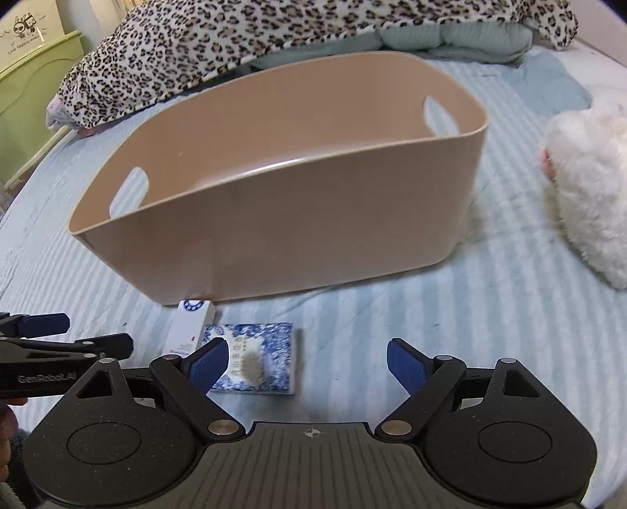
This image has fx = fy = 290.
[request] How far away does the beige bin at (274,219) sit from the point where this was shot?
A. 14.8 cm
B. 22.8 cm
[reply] A
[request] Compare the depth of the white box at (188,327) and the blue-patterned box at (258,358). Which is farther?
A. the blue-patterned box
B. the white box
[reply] B
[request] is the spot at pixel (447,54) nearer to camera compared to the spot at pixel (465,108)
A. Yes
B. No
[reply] B
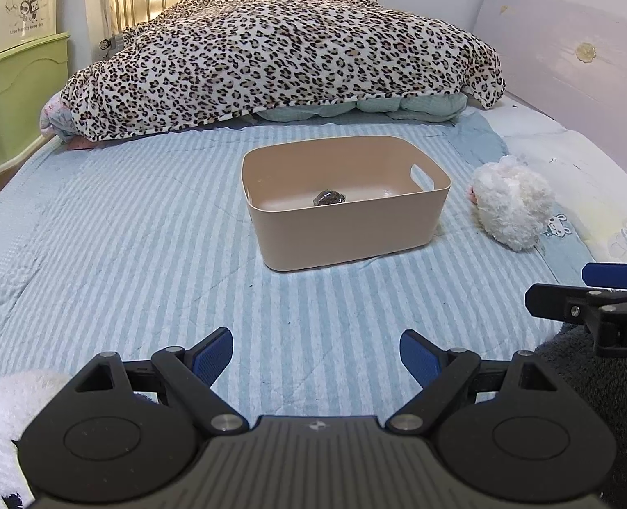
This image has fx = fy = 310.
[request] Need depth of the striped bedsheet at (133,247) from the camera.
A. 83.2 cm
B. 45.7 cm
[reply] B
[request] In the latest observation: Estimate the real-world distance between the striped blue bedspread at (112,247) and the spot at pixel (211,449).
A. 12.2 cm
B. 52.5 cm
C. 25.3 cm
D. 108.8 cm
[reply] B
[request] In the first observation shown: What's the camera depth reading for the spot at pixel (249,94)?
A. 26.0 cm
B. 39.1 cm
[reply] A
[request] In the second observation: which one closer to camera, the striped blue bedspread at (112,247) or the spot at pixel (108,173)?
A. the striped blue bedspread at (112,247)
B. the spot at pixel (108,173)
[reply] A
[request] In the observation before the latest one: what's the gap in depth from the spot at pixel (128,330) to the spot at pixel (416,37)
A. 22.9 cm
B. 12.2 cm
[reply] A
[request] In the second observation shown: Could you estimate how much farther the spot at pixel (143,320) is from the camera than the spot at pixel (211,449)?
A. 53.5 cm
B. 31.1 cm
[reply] B
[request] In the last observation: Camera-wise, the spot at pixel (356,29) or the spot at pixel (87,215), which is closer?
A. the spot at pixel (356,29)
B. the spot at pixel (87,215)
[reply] B
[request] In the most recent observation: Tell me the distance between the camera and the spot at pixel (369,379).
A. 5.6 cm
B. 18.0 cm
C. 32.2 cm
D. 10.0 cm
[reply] C
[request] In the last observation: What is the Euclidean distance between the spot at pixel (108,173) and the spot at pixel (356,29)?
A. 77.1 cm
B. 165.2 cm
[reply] A
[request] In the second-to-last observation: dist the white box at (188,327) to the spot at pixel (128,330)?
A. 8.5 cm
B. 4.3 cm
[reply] A
